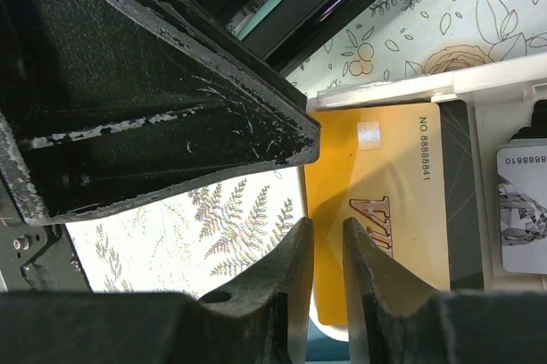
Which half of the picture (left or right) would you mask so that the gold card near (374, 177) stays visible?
Left.
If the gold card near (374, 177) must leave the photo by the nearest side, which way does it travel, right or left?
Right.
